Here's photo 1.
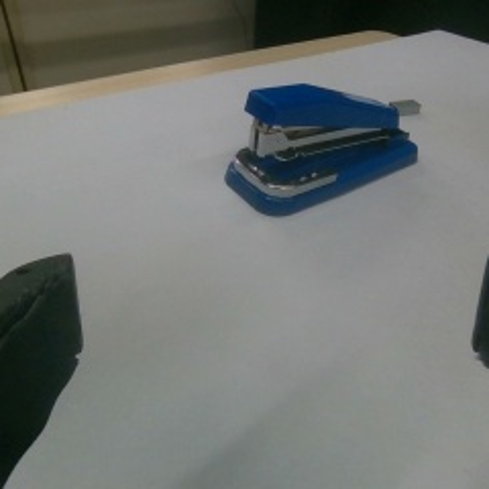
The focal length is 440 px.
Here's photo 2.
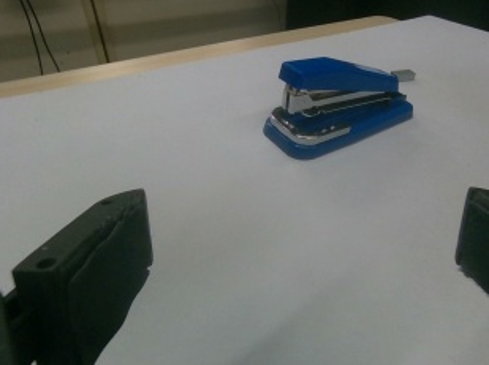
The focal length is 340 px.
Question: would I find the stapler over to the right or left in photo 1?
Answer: right

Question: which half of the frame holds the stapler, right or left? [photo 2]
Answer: right

